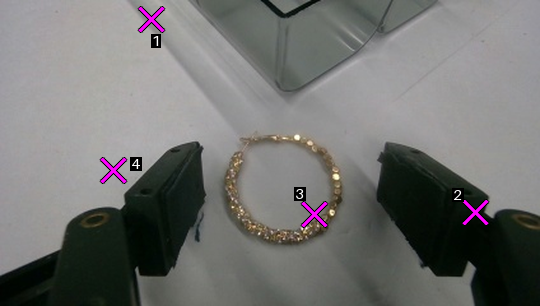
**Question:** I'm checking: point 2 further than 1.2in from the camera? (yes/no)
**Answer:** Yes

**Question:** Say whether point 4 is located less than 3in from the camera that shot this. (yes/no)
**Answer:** No

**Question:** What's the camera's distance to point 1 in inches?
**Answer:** 5.6

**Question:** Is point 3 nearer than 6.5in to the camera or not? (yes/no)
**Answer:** Yes

